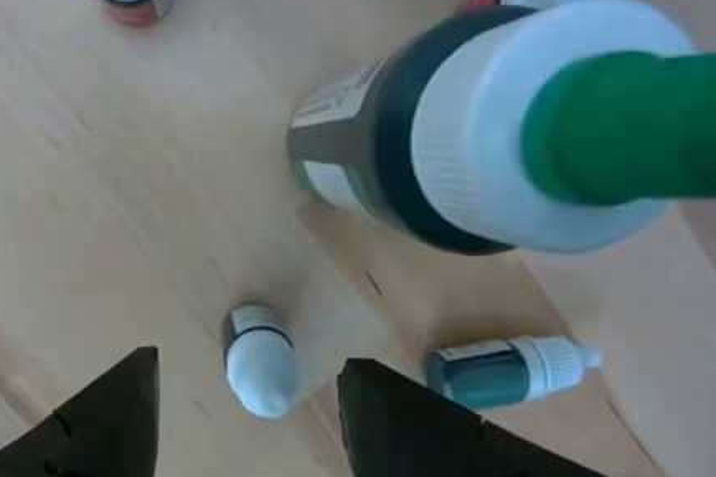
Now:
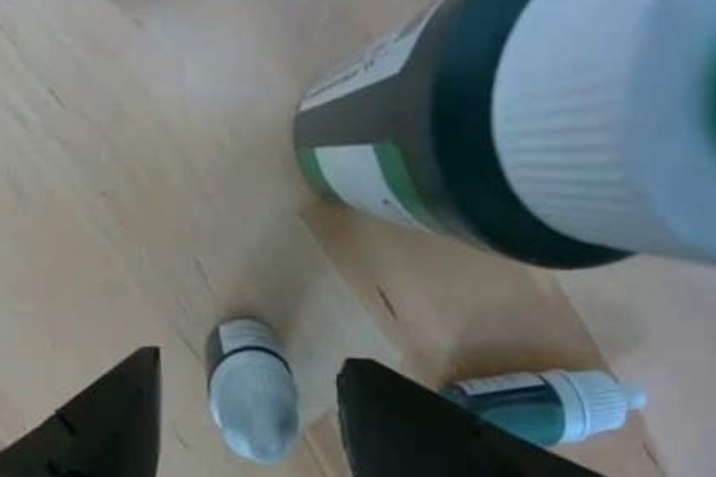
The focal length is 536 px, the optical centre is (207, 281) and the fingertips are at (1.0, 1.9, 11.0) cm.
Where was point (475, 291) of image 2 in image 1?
[451, 273]
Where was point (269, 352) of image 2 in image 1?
[274, 330]
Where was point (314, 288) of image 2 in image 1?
[311, 275]
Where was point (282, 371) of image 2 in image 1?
[285, 347]
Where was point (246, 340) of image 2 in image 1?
[255, 322]
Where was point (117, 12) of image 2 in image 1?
[129, 50]
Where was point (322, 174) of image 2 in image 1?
[310, 181]
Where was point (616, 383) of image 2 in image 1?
[575, 346]
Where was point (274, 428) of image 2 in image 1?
[281, 395]
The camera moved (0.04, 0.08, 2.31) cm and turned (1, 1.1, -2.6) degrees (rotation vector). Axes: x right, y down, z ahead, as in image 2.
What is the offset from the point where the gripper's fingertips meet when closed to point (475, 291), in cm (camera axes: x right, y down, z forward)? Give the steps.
Same point in image 1: (451, 273)
Lens distortion: small
Without the rotation = (451, 273) rotated by (-1, -1.1, 2.6) degrees = (439, 293)
Shift in x = 439 - 475 = -36 px
Pixels from centre = 439 - 207 = 232 px
Depth = (focal length * move right - pixels from centre * move ahead) / shift = (536 * 0.04 - 232 * 2.31) / (-36) = (21.44 - 535.92) / (-36) = -514.48 / (-36) = 14.3 cm
Right of the camera = (x - centre x) * depth / focal length = (475 - 207) * 14.3 / 536 = 7.2 cm
Down from the camera = (y - centre y) * depth / focal length = (291 - 281) * 14.3 / 536 = 0.3 cm
Offset = (right, down, depth) - fingertips = (7.2, 0.3, 14.3) - (1.0, 1.9, 11.0) = (6.2, -1.6, 3.3) cm
Between the fingers? no
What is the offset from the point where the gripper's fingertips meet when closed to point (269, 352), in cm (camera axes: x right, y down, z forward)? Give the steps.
Same point in image 1: (274, 330)
Lens distortion: small, but there's too little parallax to triangulate reliably
Estimated depth ≈ 11.3 cm
Right of the camera = (x - centre x) * depth / focal length = (269 - 207) * 11.3 / 536 = 1.3 cm
Down from the camera = (y - centre y) * depth / focal length = (352 - 281) * 11.3 / 536 = 1.5 cm
Offset = (right, down, depth) - fingertips = (1.3, 1.5, 11.3) - (1.0, 1.9, 11.0) = (0.3, -0.4, 0.3) cm
Between the fingers? yes
